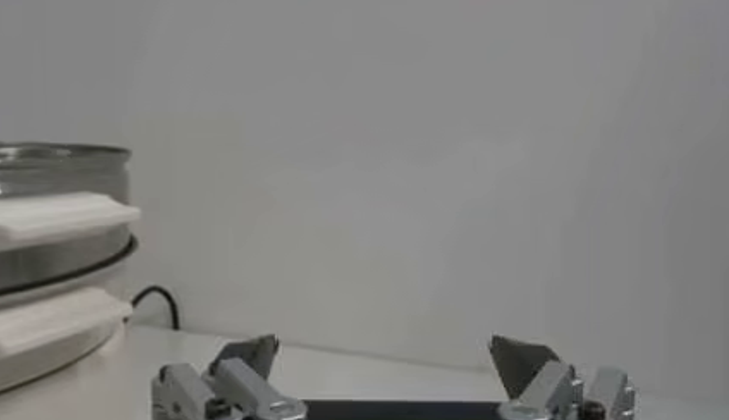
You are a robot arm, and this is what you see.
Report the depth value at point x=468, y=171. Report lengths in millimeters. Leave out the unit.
556
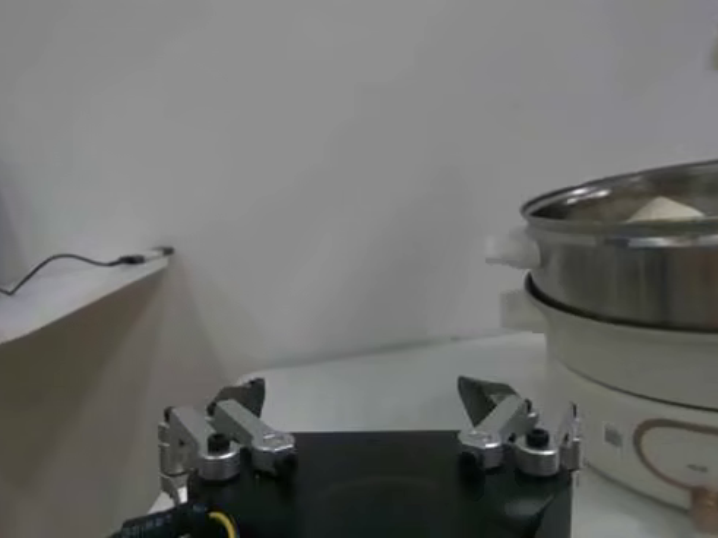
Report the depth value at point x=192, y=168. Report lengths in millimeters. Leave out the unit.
730
